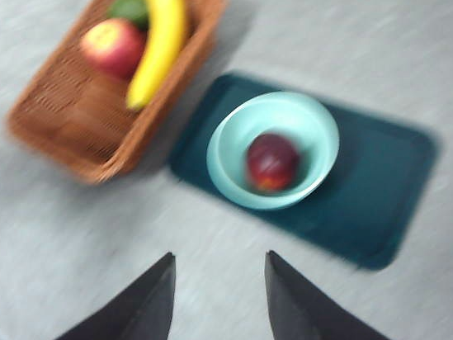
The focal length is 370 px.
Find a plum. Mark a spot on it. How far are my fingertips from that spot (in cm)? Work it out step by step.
Where the fingertips would meet: at (221, 264), depth ≈ 12.3 cm
Plum: at (271, 161), depth ≈ 35.8 cm
Forward = object depth - fingertip depth = 35.8 - 12.3 = 23.5 cm
Right of the fingertips ≈ 5.0 cm
Down from the fingertips ≈ -4.3 cm
Straight-line distance = √(forward² + right² + down²) = √(23.5² + 5.0² + (-4.3)²) = 24.4 cm
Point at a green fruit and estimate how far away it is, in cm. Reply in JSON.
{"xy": [130, 7], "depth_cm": 49.6}
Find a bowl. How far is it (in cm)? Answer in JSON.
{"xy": [311, 119], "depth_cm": 38.1}
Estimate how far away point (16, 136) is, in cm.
45.6
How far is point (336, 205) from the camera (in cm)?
37.9
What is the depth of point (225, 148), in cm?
39.0
